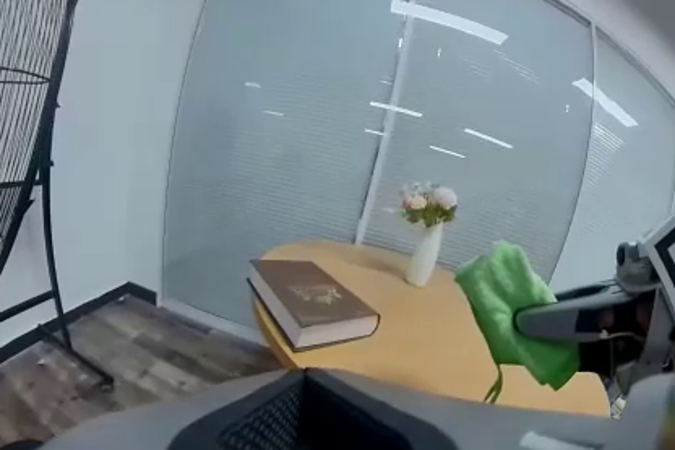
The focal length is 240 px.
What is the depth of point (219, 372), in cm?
110.8
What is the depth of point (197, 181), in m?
1.24
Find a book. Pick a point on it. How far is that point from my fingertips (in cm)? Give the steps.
Where the fingertips would meet: at (323, 364), depth ≈ 11.0 cm
Book: at (313, 299), depth ≈ 40.0 cm
Ahead = object depth − fingertip depth = 40.0 − 11.0 = 29.0 cm
Right of the fingertips ≈ 0.3 cm
Down from the fingertips ≈ 2.6 cm
Straight-line distance = √(ahead² + right² + down²) = √(29.0² + 0.3² + 2.6²) = 29.1 cm
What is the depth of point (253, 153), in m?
1.15
